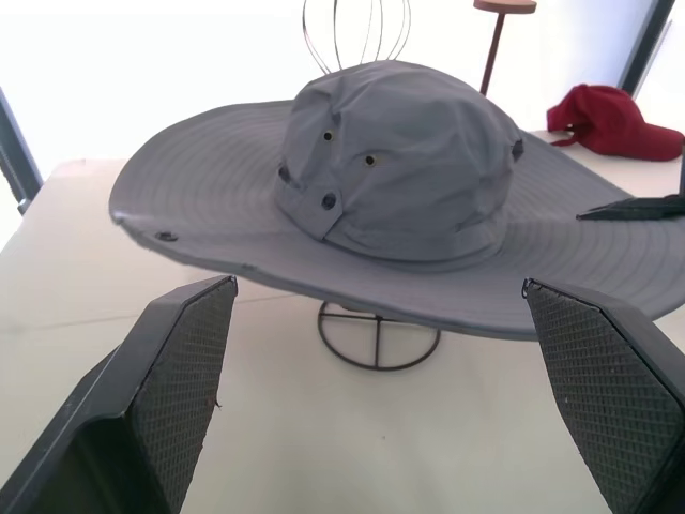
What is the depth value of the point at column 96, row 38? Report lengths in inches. I'd estimate 24.3 in.
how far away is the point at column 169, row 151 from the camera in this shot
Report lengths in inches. I'd estimate 8.9 in.
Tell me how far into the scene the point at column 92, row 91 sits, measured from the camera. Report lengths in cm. I'd say 66.1 cm.
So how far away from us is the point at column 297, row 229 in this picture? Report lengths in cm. Its depth is about 22.5 cm.
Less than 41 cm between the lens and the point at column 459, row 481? yep
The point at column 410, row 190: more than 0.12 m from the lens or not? yep
